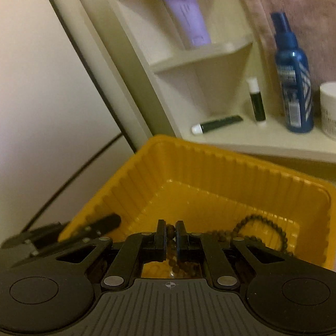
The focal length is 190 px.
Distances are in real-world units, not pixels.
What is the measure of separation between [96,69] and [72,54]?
2.76 inches

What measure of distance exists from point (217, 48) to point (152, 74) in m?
0.10

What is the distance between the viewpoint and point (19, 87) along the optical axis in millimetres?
277

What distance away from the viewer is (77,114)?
1.249 feet

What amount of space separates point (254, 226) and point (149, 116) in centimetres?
34.1

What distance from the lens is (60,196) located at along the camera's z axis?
0.37 m

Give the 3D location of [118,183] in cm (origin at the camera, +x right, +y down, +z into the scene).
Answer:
(-6.5, 2.0, 24.6)

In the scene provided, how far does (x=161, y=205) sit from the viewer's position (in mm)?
286

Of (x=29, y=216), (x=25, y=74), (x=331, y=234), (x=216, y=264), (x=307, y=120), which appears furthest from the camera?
(x=29, y=216)

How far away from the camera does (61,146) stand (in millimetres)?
365

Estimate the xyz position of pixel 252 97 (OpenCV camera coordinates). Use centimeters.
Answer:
(11.4, -9.7, 23.1)

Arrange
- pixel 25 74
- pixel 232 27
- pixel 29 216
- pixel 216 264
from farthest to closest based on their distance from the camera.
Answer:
pixel 29 216 > pixel 25 74 > pixel 232 27 > pixel 216 264

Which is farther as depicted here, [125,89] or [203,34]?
[125,89]

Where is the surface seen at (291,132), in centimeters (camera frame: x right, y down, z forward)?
(16.1, -4.8, 21.3)

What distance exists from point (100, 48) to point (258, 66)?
306 mm

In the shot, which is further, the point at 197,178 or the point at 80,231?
the point at 197,178

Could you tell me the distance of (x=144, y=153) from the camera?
0.900 ft

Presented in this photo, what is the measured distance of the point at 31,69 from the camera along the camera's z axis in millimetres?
286

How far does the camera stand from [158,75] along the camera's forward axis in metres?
0.25

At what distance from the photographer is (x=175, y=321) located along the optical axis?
3.8 centimetres

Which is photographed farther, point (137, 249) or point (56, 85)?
point (56, 85)

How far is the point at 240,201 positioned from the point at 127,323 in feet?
0.80

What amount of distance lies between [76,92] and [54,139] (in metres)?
0.11
